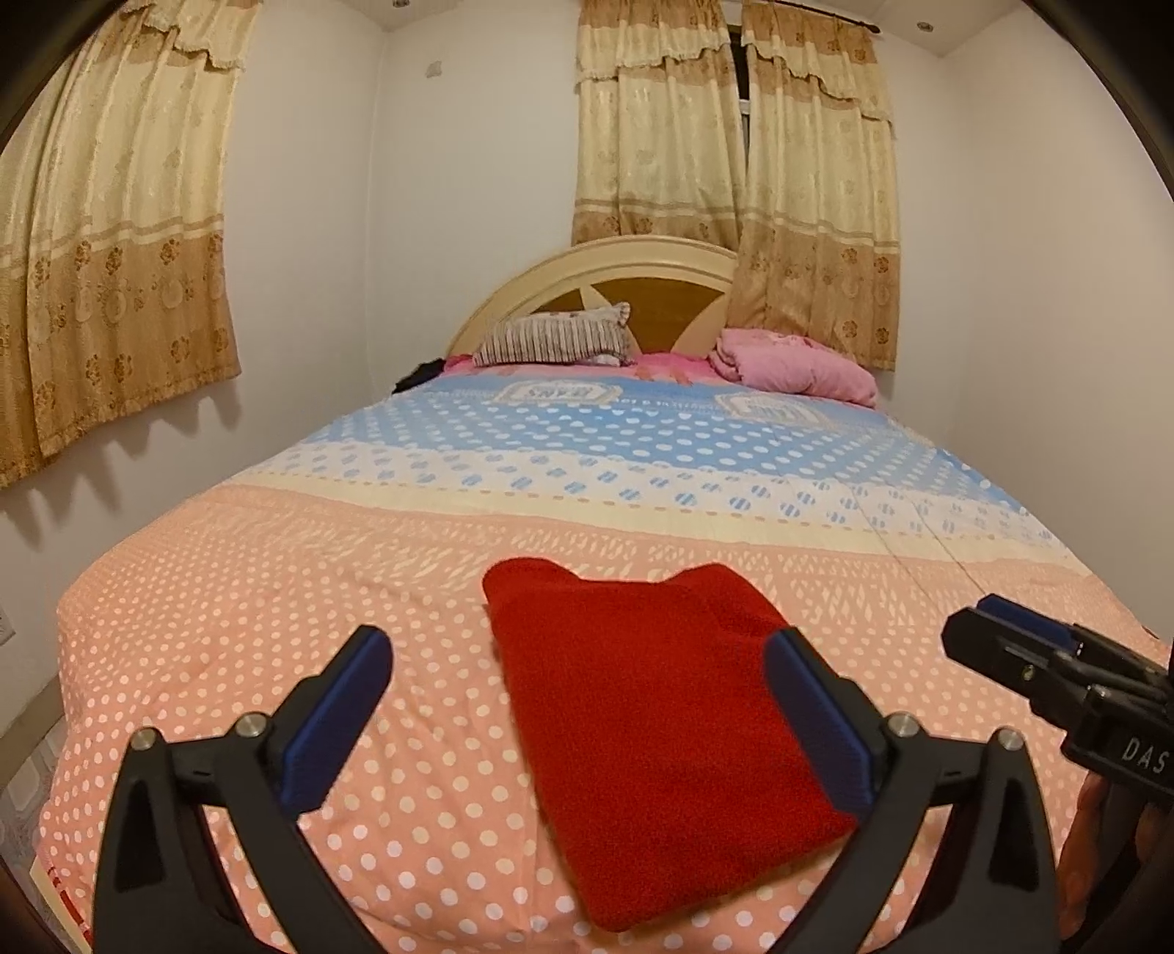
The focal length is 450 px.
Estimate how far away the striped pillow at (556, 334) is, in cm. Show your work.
Real size ≈ 56.2 cm
Edge pixels: (487, 335), (630, 333)
Apparent size = √((630 - 487)² + (335 - 333)²) = 143 px
Depth = focal length · real size / apparent size = 450 · 56.2 / 143 = 176.9 cm
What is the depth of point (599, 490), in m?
0.598
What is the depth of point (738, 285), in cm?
162.4
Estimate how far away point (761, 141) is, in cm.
132.5
